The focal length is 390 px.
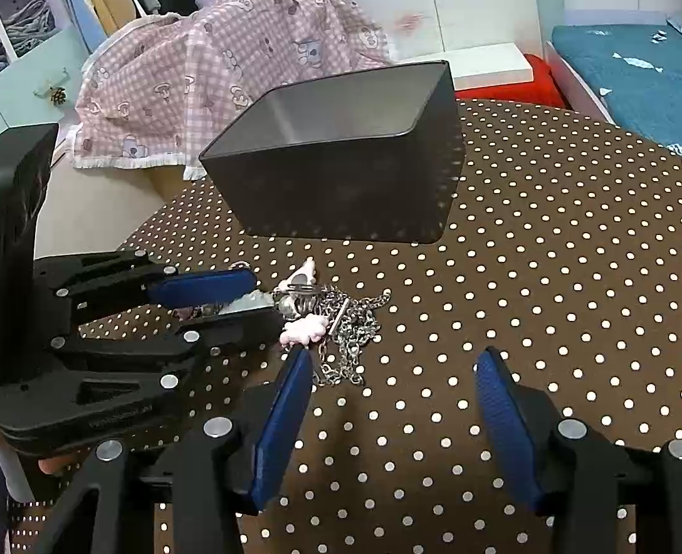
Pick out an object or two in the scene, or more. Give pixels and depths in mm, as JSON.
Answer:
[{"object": "tin", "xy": [344, 162], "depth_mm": 182}, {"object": "pink checked cloth", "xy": [219, 56], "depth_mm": 684}, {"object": "round table", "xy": [612, 319], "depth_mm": 137}]

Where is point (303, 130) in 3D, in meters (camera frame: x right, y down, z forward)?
(-0.021, -0.077, 0.195)

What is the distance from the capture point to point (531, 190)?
20.3cm

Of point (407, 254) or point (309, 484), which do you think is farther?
point (407, 254)

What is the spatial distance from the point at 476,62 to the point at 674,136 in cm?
73.2

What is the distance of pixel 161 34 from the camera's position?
3.177 feet

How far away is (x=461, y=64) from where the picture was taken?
3.614ft

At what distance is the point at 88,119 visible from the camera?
0.814 m

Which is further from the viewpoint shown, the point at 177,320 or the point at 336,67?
the point at 336,67

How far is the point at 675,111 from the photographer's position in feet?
1.876

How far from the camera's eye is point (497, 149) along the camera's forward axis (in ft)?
0.782

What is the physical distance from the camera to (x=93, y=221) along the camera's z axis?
2.823 ft

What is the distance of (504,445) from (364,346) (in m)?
0.100

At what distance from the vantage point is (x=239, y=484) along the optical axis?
66 mm

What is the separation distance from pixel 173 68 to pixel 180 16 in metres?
0.608

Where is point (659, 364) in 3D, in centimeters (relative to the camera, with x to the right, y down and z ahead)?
(12.7, 3.8, 11.5)

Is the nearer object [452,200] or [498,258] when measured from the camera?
[498,258]

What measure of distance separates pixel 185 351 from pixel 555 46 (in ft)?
4.559
